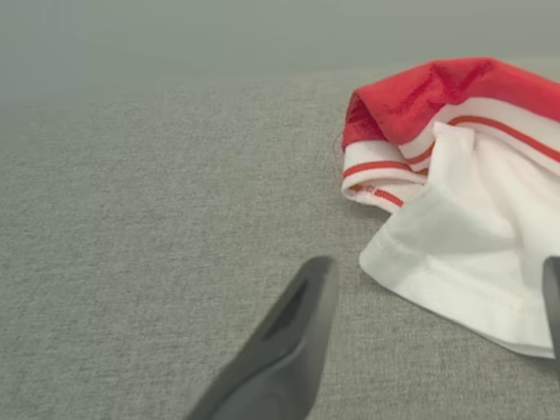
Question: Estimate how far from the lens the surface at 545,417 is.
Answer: about 5.2 inches

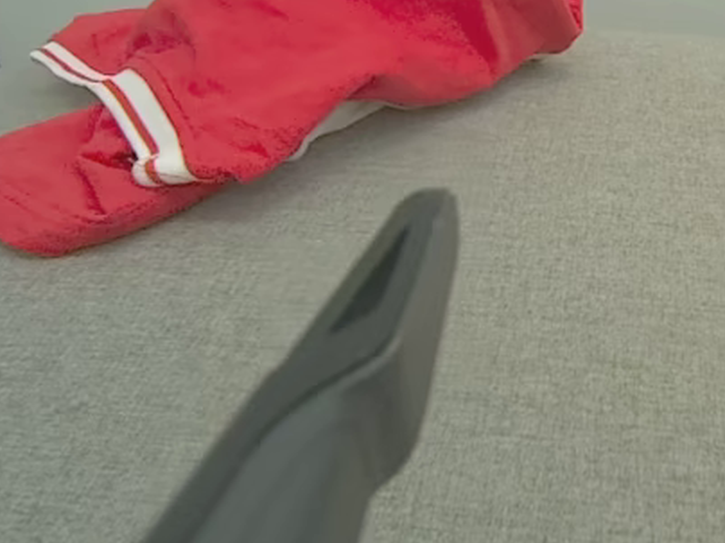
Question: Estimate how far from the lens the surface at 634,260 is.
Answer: about 11.2 inches

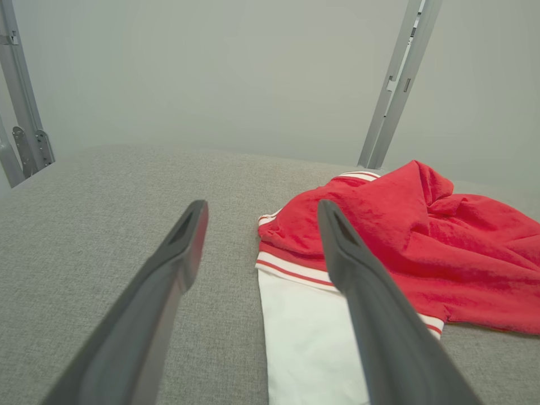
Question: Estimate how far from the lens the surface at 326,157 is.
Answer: about 32.7 inches

